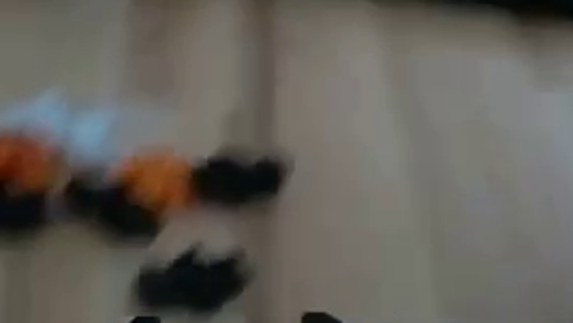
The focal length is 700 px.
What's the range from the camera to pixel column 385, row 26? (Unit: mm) Around 348 mm
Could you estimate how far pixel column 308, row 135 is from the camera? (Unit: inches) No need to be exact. Around 11 in
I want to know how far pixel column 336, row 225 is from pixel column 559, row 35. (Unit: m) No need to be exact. Around 0.20 m
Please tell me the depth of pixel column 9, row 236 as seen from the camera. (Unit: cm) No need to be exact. Around 20 cm
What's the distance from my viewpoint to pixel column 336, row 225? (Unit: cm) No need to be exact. Around 25 cm
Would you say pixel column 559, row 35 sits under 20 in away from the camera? Yes
